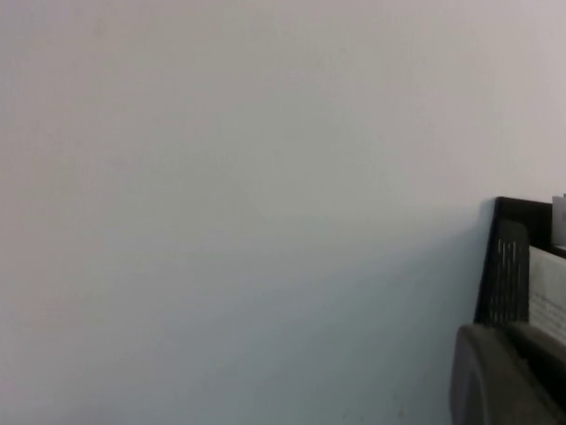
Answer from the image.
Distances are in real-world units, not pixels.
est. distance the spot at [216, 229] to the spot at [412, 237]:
8.0 inches.
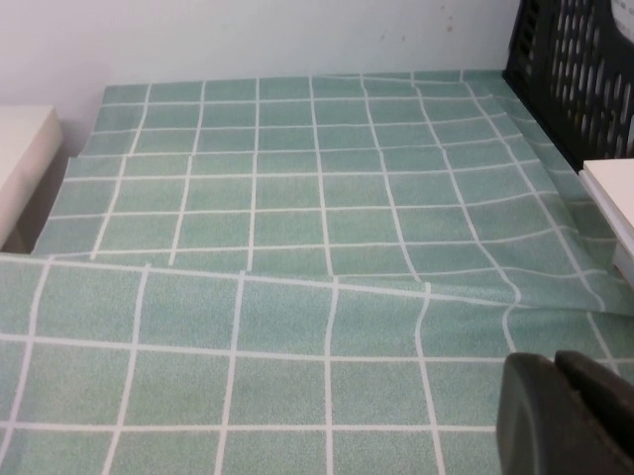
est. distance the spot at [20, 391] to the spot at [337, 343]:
5.9 inches.
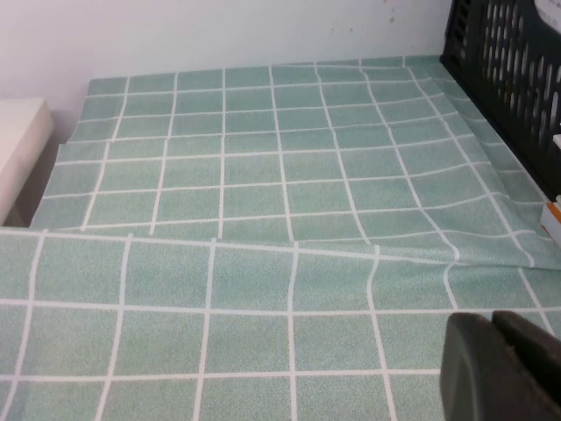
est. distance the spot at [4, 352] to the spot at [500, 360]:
10.6 inches.
